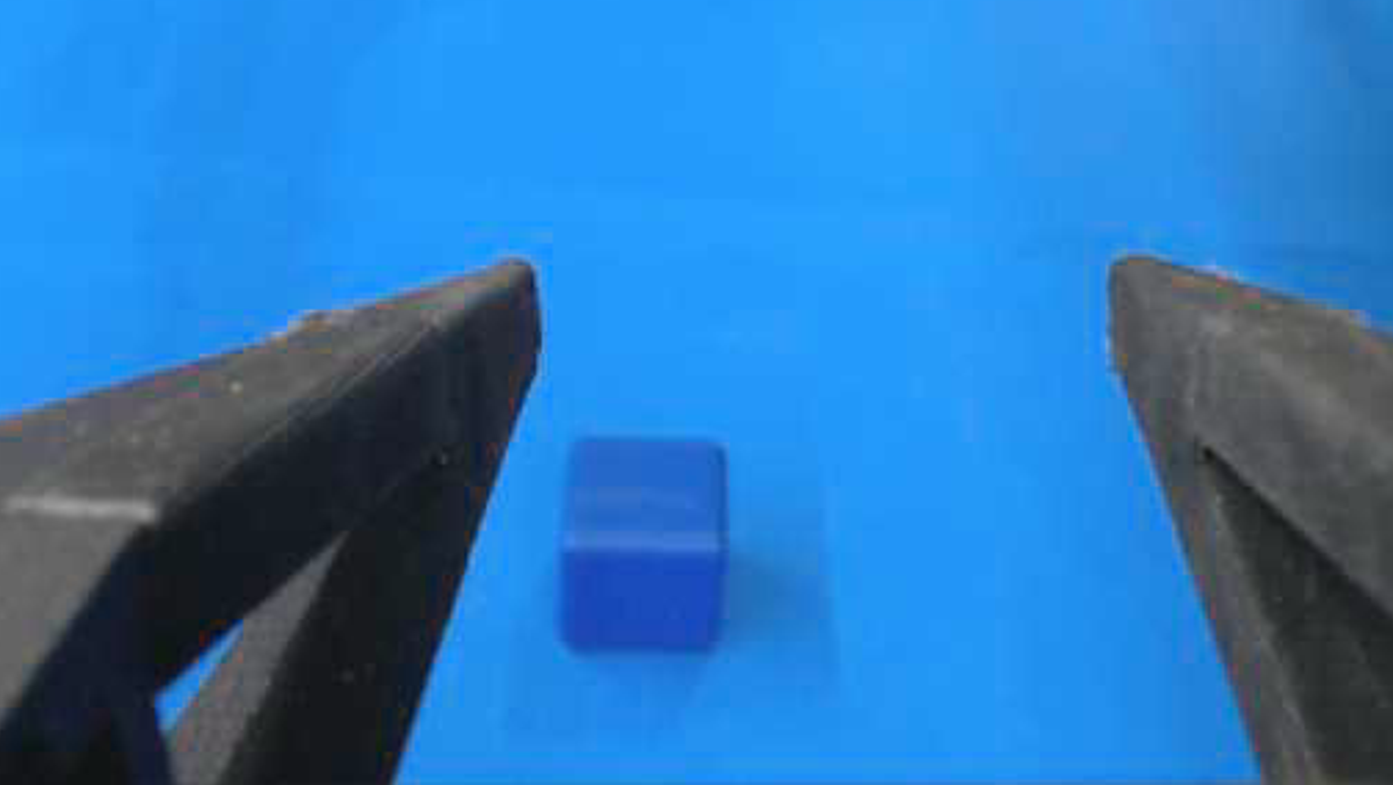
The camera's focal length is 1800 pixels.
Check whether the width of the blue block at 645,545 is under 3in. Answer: Yes
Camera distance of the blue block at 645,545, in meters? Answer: 0.411m
